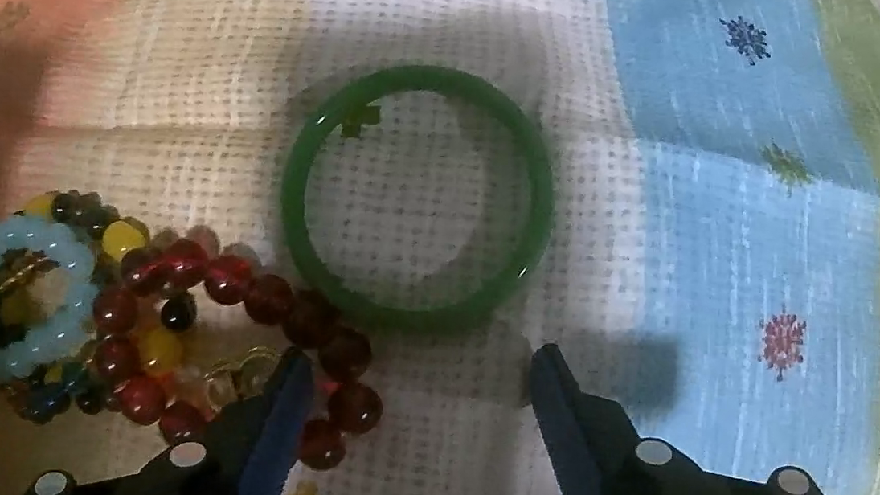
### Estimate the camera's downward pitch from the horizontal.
approx. 75°

